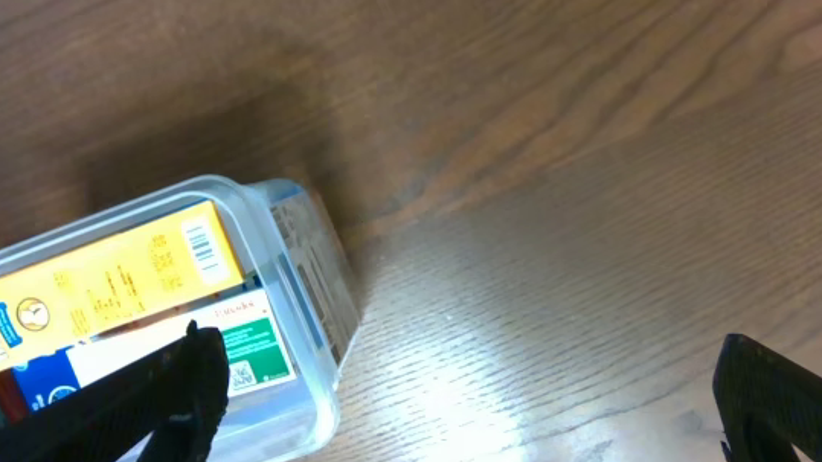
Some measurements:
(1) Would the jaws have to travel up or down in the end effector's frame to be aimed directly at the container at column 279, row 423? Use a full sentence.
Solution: To aim directly at the container at column 279, row 423, the end effector must shift, in its own frame, down.
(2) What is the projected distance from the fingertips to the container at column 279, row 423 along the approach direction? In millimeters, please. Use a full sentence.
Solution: In the pointing direction, the distance still to close between the jaws and the container at column 279, row 423 is 109 millimeters.
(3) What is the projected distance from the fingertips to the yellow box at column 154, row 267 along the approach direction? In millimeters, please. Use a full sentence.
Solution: In the pointing direction, the distance still to close between the jaws and the yellow box at column 154, row 267 is 112 millimeters.
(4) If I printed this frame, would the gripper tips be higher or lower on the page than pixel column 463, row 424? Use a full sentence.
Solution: The gripper tips are higher in the frame.
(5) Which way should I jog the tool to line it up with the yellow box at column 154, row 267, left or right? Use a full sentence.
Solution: From the hand's current position, the yellow box at column 154, row 267 is to the left.
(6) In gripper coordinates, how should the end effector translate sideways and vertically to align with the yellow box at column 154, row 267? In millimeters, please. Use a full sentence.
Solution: The in-plane displacement from the gripper axis to the yellow box at column 154, row 267 amounts to 141 millimeters left and 52 millimeters down.
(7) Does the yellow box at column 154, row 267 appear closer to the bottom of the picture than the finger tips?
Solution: No.
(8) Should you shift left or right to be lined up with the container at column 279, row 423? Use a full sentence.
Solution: For alignment with the container at column 279, row 423, the direction of travel is left.
